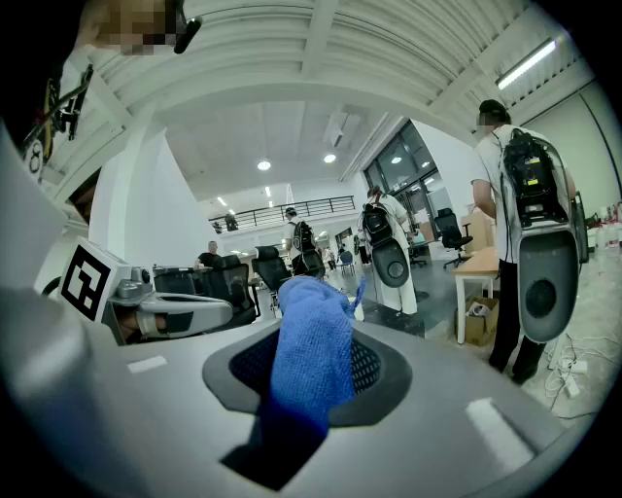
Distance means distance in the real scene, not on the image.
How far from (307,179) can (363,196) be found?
295.1cm

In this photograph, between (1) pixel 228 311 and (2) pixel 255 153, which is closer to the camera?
(1) pixel 228 311

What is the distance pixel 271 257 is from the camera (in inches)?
67.23

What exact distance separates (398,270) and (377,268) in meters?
0.205

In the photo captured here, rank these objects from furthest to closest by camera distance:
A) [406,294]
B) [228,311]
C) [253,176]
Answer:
[253,176] → [406,294] → [228,311]

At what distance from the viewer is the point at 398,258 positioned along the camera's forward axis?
1.225 m

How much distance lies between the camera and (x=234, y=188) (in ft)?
20.770

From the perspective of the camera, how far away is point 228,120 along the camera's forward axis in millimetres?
3532

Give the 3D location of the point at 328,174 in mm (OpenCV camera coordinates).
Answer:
(957, -3758, 7138)

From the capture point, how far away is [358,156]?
553.2cm

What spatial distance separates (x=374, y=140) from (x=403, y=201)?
2.658m

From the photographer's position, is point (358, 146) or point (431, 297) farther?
point (358, 146)

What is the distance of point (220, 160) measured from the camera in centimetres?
483.7

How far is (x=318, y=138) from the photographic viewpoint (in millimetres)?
5045

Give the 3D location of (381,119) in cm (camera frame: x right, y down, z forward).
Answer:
(235.6, -424.6, 366.6)

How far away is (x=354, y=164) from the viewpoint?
6.163 meters

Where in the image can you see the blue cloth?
(308, 354)

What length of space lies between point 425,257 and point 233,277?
17.307 ft
